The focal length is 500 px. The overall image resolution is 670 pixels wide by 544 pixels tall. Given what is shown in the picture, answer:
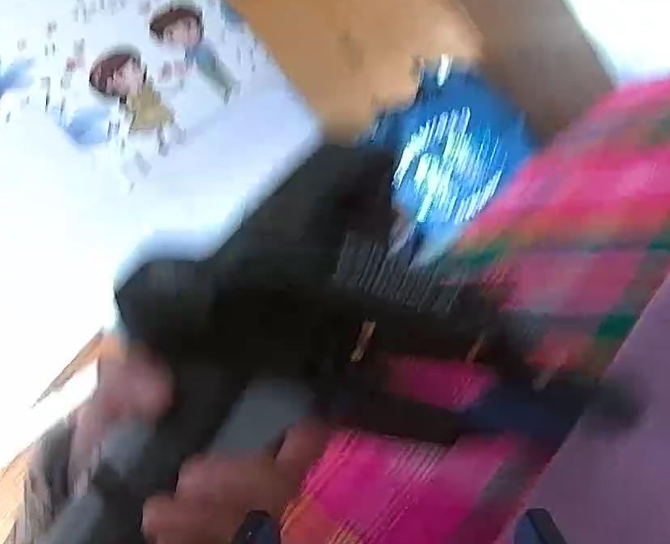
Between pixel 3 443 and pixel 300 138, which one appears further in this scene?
pixel 300 138

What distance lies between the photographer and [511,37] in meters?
1.20

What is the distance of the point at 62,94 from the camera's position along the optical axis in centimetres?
145.7

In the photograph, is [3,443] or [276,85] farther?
[276,85]

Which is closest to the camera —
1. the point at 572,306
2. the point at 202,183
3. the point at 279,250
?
the point at 279,250

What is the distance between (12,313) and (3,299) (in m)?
0.06

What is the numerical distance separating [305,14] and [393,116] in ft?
2.56

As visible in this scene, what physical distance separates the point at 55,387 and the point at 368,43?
1.39m

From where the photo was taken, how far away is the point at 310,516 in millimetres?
262

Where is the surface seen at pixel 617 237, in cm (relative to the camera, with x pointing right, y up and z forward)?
(18.8, 3.2, 29.9)

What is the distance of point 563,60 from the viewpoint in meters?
1.30

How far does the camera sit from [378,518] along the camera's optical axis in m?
0.23

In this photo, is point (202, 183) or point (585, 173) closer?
point (585, 173)

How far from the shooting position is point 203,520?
0.13m

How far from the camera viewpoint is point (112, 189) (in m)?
1.52

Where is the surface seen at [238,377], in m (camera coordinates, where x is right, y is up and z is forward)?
(-0.031, -0.033, 0.154)

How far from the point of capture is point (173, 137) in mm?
1621

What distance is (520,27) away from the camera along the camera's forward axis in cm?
122.3

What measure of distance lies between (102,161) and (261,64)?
67.0 cm

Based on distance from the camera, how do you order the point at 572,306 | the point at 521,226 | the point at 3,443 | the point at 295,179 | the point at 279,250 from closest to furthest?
the point at 279,250 < the point at 295,179 < the point at 572,306 < the point at 521,226 < the point at 3,443

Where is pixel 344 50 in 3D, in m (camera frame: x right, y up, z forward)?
(0.010, 0.693, 1.432)

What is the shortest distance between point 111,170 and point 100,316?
0.48 metres

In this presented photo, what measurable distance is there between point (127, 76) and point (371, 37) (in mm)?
854
